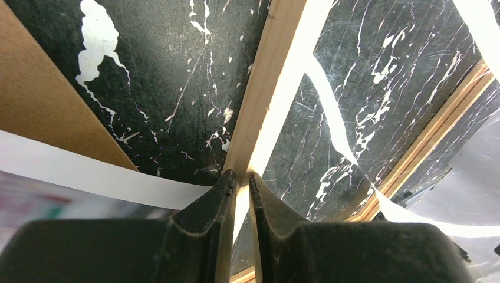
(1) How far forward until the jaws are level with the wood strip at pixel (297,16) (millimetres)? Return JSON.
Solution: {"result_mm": 22}
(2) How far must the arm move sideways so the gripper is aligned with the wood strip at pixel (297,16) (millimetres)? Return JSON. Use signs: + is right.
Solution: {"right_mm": 23}
